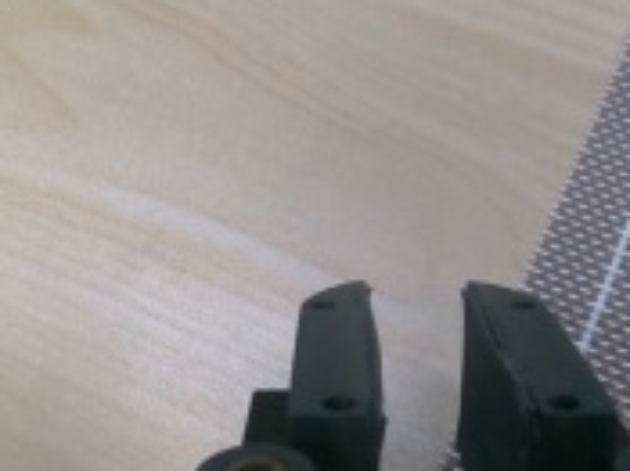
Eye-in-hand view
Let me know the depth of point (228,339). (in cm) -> about 12 cm
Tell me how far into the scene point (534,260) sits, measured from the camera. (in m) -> about 0.13 m
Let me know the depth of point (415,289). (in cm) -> about 13 cm
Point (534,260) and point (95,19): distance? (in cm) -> about 10 cm
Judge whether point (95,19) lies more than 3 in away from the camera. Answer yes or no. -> yes
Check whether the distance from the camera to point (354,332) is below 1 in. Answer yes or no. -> no
